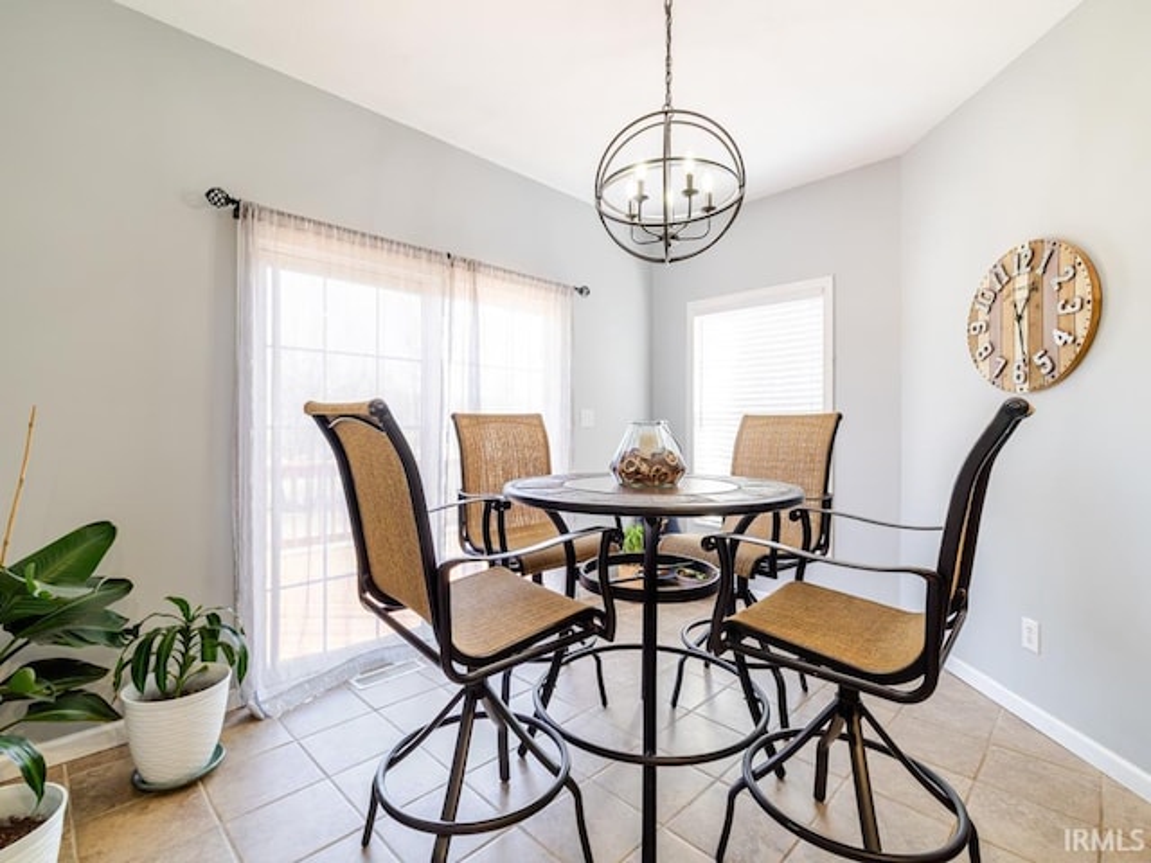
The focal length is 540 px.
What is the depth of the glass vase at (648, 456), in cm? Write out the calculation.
Edges: (610, 464), (685, 464)
Real size ≈ 24.7 cm
Size in the image = 685 − 610 = 75 px
Depth = focal length × real size / size in the image = 540 × 24.7 / 75 = 177.8 cm
